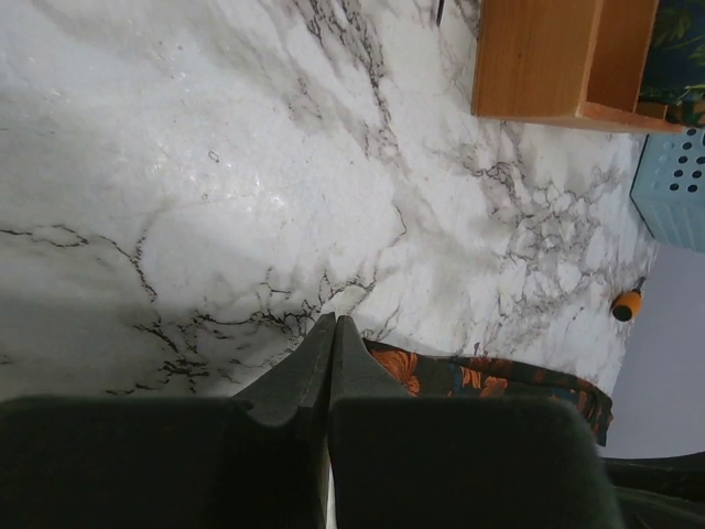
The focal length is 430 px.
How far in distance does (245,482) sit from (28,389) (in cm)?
8.2

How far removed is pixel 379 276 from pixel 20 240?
4.78 inches

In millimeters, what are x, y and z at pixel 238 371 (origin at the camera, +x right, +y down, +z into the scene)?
(-38, 33, 138)

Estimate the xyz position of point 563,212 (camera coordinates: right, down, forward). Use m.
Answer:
(0.159, -0.044, 0.330)

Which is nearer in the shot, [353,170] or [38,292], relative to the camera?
[38,292]

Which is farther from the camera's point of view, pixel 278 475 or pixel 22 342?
pixel 22 342

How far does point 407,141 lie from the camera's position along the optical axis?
17.3 centimetres

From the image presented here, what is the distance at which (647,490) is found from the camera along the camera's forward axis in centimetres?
26.7

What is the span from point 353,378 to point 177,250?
0.195ft

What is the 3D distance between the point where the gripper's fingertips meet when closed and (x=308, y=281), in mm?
18

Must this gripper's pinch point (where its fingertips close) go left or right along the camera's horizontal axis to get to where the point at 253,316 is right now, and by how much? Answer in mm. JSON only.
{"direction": "left", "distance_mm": 26}

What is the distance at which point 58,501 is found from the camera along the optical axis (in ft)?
0.096

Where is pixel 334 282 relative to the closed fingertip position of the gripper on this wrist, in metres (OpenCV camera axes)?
(-0.001, -0.014, 0.012)

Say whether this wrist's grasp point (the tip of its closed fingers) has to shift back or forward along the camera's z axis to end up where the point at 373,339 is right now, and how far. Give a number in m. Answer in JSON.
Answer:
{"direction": "forward", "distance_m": 0.038}

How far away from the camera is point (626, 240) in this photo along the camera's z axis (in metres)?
0.518

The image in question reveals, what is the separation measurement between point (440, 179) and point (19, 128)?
0.154 meters

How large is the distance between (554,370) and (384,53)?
0.364m

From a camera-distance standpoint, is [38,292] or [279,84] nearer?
[38,292]

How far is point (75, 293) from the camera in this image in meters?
0.098

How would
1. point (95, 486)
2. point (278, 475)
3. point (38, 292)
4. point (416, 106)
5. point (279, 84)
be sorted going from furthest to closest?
point (416, 106)
point (279, 84)
point (38, 292)
point (278, 475)
point (95, 486)

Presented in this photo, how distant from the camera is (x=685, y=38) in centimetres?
21.5

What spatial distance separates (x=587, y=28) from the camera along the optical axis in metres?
0.162

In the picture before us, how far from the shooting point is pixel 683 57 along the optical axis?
0.217m

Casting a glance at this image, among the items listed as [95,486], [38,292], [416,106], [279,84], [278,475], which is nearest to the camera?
[95,486]

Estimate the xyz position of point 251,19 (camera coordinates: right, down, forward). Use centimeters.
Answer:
(-2.8, -6.7, 11.4)

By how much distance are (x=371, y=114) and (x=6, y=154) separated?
0.108m

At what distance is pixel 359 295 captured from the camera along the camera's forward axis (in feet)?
0.568
